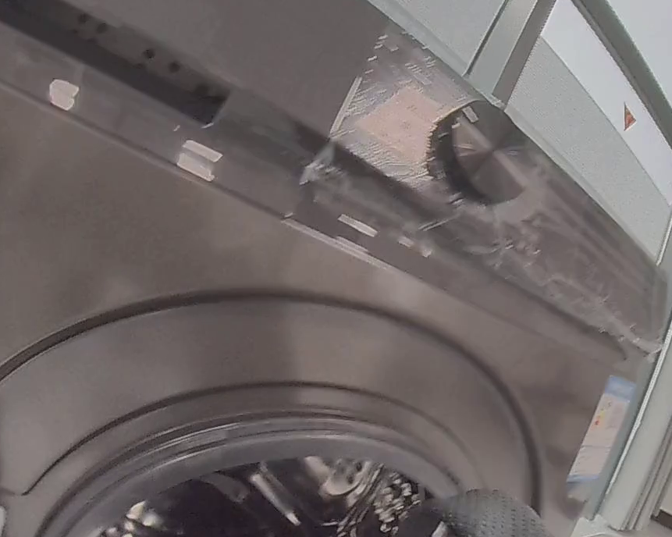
### What distance separates point [273, 254] from the camera?
[A] 0.19 m [B] 0.11 m
A

### How far is point [203, 464] from me, looking through this camera?
[A] 0.10 m [B] 0.03 m [C] 0.19 m [D] 0.06 m
C

### Camera-to-point [198, 414] range?
[A] 0.20 m [B] 0.10 m
A

